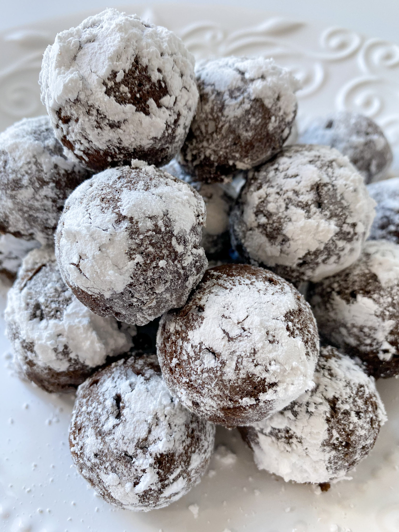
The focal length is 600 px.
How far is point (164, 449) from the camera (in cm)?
13.8
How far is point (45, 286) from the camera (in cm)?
15.9
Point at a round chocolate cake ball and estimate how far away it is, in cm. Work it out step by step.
Pixel: (238, 346)
Endpoints: (179, 398), (299, 293)
Apparent size = √((299 - 179)² + (398 - 293)²) = 159 px
Actual size ≈ 3.5 cm
Distance = focal length · actual size / apparent size = 600 · 3.5 / 159 = 13.2 cm
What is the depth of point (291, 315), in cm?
13.4
